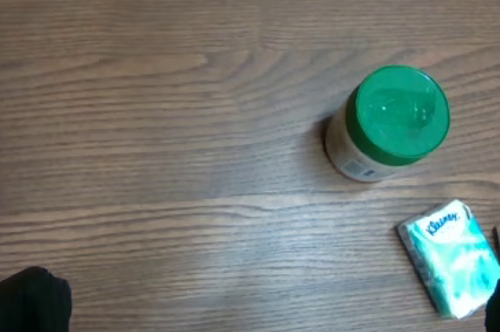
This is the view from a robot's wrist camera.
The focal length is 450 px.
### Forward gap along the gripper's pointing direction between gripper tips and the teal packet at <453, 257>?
18.3 cm

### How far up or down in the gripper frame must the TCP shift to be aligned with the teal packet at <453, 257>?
down by 15.0 cm

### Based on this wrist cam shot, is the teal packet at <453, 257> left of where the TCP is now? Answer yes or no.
no

